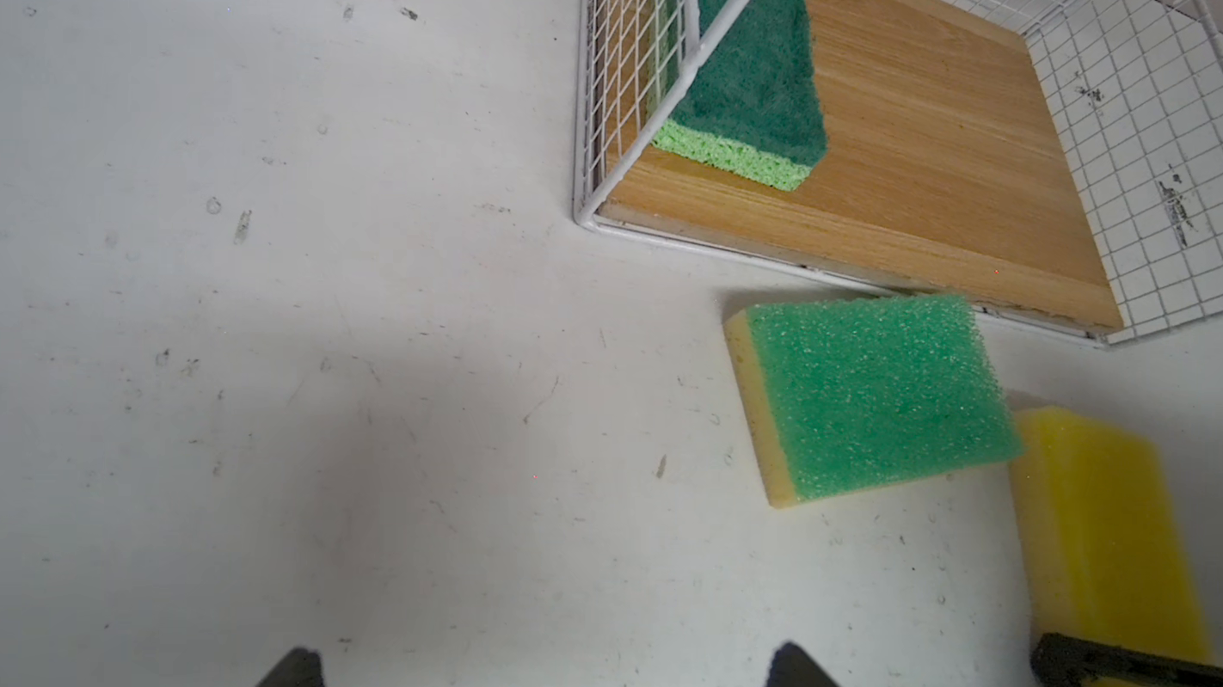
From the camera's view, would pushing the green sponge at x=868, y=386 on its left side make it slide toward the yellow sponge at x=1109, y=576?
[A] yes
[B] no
[A]
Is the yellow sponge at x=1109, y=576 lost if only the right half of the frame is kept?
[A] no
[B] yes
[A]
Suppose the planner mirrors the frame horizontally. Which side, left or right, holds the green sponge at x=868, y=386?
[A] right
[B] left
[B]
